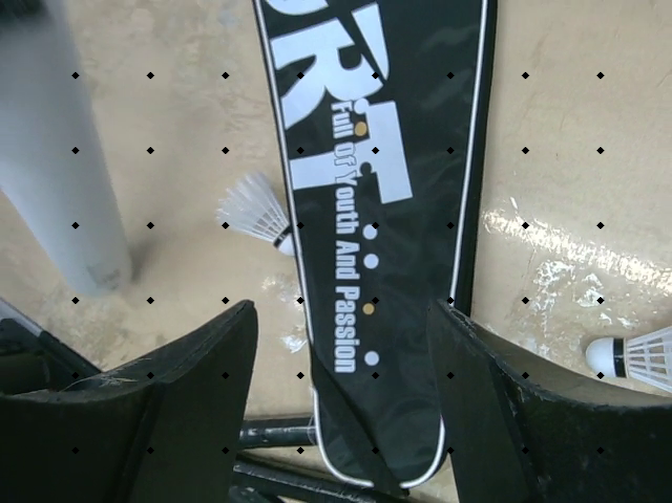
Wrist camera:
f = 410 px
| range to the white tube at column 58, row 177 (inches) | 11.1 |
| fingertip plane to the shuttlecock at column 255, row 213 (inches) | 6.9 |
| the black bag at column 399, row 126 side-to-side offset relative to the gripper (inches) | 1.8 to the right |
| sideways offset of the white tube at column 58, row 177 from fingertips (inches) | 7.7 to the left |
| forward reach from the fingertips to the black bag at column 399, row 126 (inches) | 8.4 |
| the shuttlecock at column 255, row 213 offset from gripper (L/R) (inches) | 3.0 to the left |
